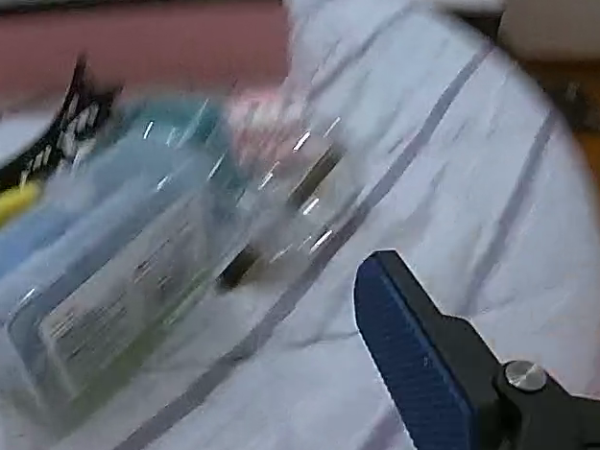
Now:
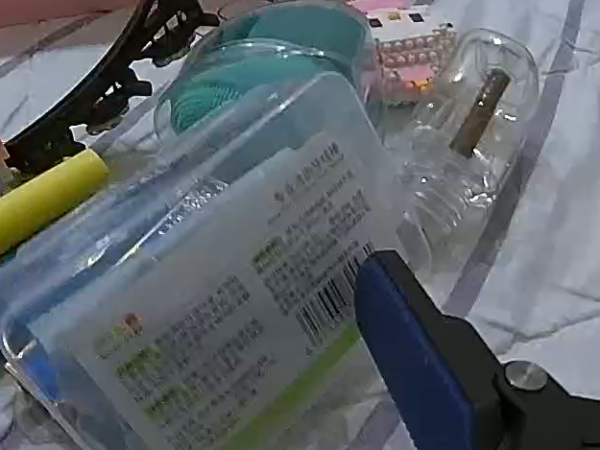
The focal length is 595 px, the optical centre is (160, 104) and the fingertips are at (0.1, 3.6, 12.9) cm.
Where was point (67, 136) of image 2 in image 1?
[17, 177]
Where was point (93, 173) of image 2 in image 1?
[34, 200]
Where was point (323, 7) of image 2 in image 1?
[200, 101]
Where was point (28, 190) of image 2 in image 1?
out of view
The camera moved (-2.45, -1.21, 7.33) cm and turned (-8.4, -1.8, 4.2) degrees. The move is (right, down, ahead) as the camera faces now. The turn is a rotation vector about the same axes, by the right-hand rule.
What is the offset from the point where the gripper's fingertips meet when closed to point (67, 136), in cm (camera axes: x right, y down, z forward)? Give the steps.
In image 1: (17, 177)
Lens distortion: small
Corrected for the turn = (17, 177) rotated by (8.4, 1.8, -4.2) degrees = (40, 99)
Shift in y = 99 − 136 = -37 px
Pixels from centre = 99 − 104 = -5 px
Depth = (focal length × move down − pixels from centre × move ahead) ÷ shift = (595 × (-1.21) − (-5) × 7.33) ÷ (-37) = (-719.95 − (-36.65)) ÷ (-37) = -683.3 ÷ (-37) = 18.5 cm
Right of the camera = (x − centre x) × depth ÷ focal length = (67 − 160) × 18.5 ÷ 595 = -2.9 cm
Down from the camera = (y − centre y) × depth ÷ focal length = (136 − 104) × 18.5 ÷ 595 = 1.0 cm
From the fingertips = (right, down, depth) − fingertips = (-2.9, 1.0, 18.5) − (0.1, 3.6, 12.9) = (-3.0, -2.6, 5.6) cm
Would the fingertips close on that exact spot? no
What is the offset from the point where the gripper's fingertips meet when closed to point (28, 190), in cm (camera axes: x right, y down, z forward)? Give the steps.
In image 1: out of view, so can't triangulate
Depth ≈ 16.5 cm
Right of the camera = (x − centre x) × depth ÷ focal length = (28 − 160) × 16.5 ÷ 595 = -3.7 cm
Down from the camera = (y − centre y) × depth ÷ focal length = (190 − 104) × 16.5 ÷ 595 = 2.4 cm
From the fingertips = (right, down, depth) − fingertips = (-3.7, 2.4, 16.5) − (0.1, 3.6, 12.9) = (-3.8, -1.2, 3.6) cm
Would the fingertips close on that exact spot? no
